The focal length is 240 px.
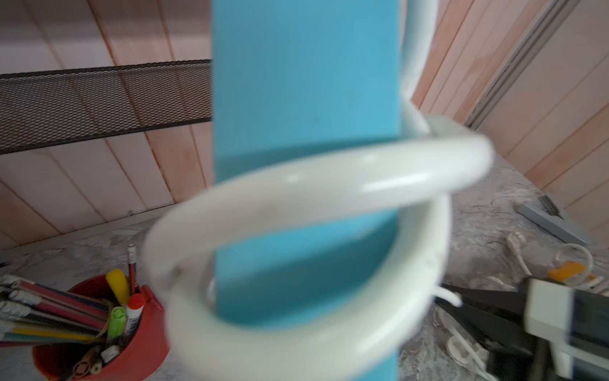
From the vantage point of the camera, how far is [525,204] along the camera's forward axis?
0.561 m

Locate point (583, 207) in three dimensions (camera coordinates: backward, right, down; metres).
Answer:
(-0.610, 0.701, 0.040)

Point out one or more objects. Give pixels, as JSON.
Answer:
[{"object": "cord", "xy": [324, 184]}]

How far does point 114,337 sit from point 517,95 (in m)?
0.957

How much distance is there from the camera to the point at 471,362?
36.2 centimetres

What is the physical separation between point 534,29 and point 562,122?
0.225 meters

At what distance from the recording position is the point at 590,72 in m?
0.551

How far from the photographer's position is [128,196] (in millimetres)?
387

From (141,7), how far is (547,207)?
854 mm

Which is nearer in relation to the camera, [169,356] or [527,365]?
[527,365]

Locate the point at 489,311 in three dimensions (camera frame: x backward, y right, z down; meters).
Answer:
(-0.233, 0.179, 0.110)

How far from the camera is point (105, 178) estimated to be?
0.351 m

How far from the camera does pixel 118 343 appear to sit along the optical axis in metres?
0.241

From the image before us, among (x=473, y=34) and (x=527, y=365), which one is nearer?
(x=527, y=365)

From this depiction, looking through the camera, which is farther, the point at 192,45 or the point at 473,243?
the point at 473,243

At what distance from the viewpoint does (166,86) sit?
314 millimetres

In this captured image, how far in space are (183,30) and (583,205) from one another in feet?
3.035

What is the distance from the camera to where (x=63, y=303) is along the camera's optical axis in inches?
8.38
